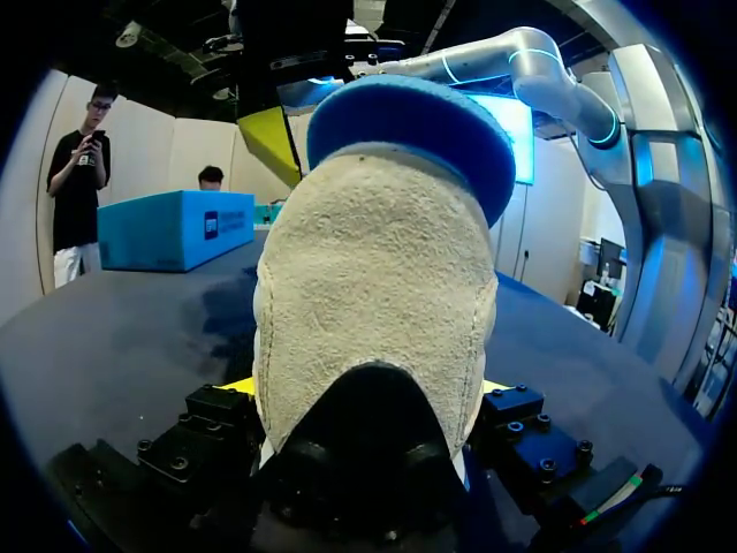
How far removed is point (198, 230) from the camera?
0.36 m

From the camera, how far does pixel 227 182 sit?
230.3cm

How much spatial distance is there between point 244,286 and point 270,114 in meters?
0.26

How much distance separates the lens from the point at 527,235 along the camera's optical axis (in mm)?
2040

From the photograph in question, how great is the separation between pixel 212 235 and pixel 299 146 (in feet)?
7.18

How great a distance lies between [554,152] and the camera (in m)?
1.73

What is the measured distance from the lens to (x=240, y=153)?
2247 millimetres

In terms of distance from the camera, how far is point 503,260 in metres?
2.16

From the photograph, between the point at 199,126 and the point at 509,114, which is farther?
the point at 199,126

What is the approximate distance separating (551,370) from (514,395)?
14.8 centimetres

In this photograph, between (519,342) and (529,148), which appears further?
(529,148)

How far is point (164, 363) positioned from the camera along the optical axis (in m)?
0.13

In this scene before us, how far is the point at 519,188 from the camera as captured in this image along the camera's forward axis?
1944 millimetres

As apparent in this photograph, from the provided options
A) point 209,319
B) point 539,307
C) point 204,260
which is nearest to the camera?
point 209,319

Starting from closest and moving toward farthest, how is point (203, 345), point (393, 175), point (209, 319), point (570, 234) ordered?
point (393, 175) < point (203, 345) < point (209, 319) < point (570, 234)

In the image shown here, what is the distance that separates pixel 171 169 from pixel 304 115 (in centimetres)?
149.0

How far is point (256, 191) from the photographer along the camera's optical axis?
7.708ft

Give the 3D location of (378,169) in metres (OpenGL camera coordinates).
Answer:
(0.003, 0.028, -0.056)

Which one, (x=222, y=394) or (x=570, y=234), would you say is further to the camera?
(x=570, y=234)

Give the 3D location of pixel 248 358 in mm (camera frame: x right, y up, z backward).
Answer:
(-89, -58, -161)

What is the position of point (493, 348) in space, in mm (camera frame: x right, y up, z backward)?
(119, -62, -200)

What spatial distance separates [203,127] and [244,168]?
746 mm

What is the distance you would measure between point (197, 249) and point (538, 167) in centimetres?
278.2
